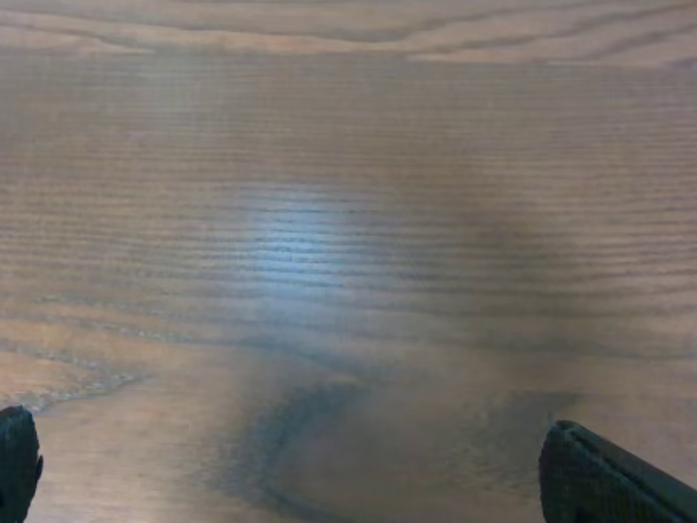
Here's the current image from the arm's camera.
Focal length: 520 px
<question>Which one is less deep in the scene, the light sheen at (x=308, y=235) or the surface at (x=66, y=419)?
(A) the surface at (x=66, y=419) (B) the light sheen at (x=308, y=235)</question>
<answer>A</answer>
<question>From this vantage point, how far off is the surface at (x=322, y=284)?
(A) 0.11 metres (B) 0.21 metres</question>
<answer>B</answer>
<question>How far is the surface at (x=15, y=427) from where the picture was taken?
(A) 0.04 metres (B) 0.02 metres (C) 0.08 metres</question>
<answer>C</answer>
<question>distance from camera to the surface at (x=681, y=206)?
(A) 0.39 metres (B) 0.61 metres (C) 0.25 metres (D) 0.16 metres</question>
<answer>C</answer>
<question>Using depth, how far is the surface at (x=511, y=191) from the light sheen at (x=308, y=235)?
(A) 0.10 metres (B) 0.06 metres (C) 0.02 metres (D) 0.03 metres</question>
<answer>A</answer>
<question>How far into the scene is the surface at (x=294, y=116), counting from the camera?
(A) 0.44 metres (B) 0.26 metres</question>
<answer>B</answer>
